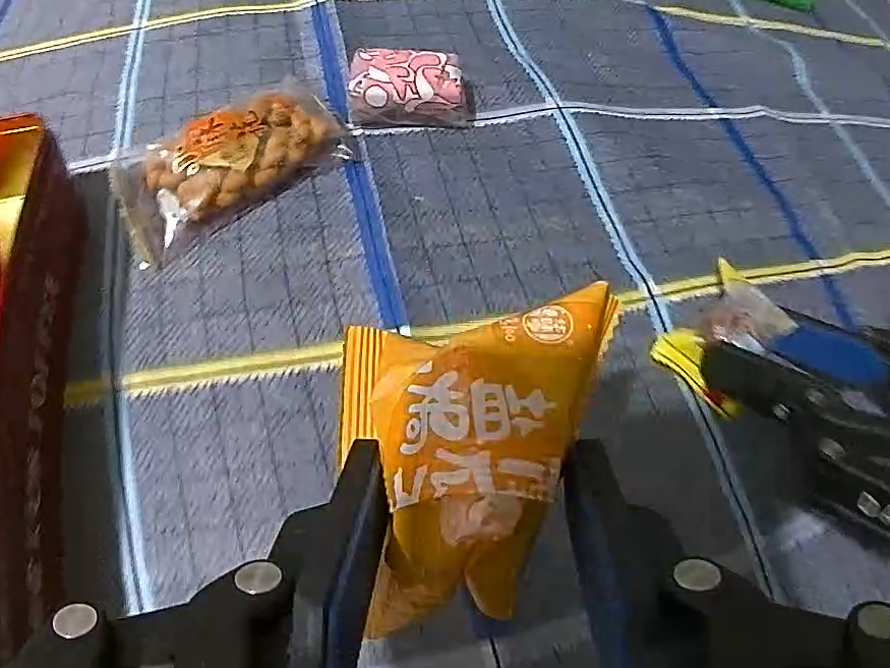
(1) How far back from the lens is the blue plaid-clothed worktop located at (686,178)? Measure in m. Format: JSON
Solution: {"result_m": 0.292}
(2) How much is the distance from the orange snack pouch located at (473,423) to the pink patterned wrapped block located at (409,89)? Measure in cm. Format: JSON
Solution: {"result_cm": 19.2}
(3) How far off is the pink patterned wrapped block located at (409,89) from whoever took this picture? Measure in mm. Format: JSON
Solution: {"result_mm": 258}
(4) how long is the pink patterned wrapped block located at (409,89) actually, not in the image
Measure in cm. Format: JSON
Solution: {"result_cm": 5.4}
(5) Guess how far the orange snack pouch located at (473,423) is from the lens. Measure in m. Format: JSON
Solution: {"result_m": 0.103}
